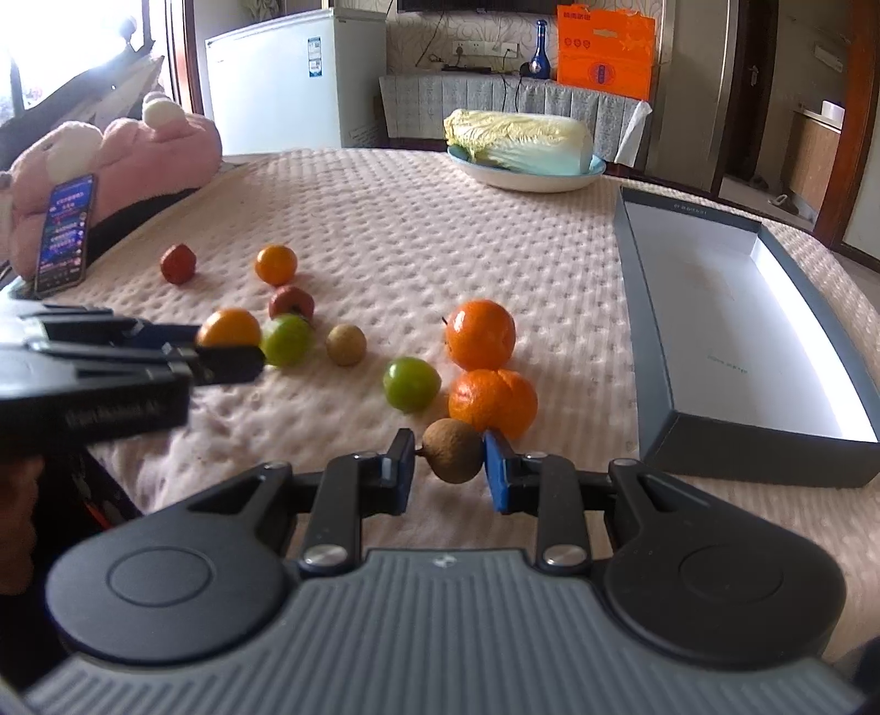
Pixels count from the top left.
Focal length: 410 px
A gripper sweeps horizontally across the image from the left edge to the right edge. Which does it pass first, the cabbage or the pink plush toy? The pink plush toy
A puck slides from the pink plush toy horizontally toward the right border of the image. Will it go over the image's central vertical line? Yes
